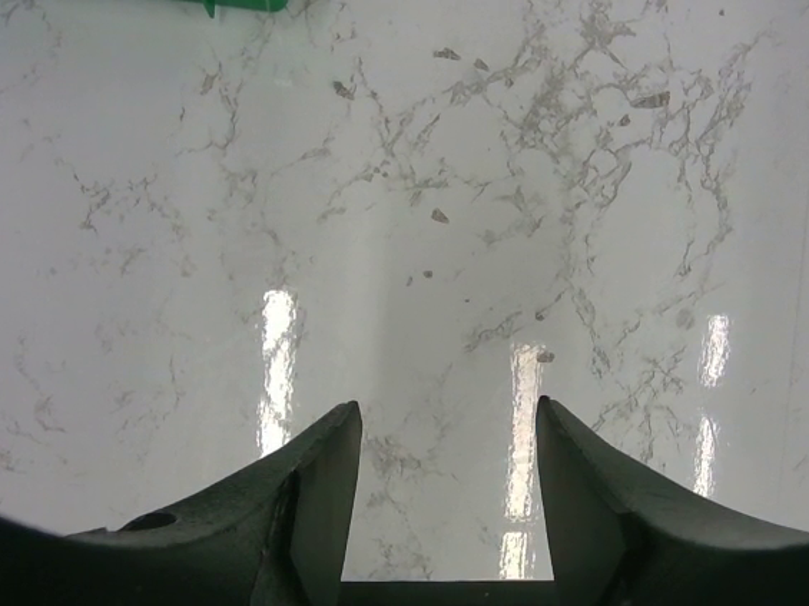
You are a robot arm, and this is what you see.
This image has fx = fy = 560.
(1) What is the depth value of the marble at column 441, row 214 in metres? Number only.
Solution: 0.323
(2) Please report the left/right offset of the marble at column 441, row 214 from the gripper. Measure in metres. Number only. Use signs: + is right.
Solution: -0.004
